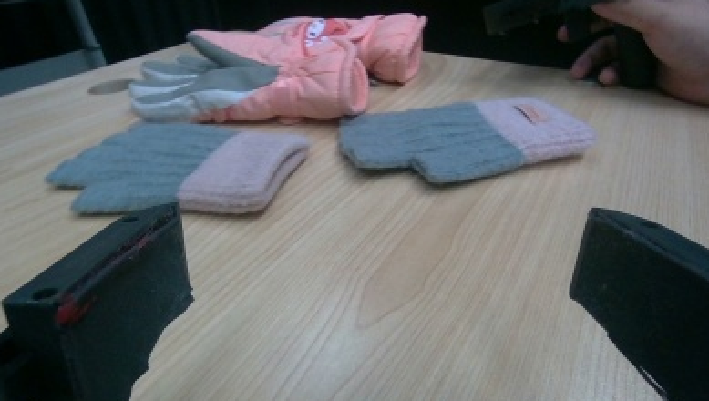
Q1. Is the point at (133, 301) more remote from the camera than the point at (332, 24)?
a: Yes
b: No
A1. b

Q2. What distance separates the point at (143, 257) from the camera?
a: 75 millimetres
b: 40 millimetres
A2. a

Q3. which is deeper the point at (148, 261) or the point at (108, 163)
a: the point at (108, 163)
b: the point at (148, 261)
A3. a

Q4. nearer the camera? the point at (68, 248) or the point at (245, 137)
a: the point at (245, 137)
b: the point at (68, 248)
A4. b

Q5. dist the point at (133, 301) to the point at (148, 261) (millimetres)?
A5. 8 millimetres

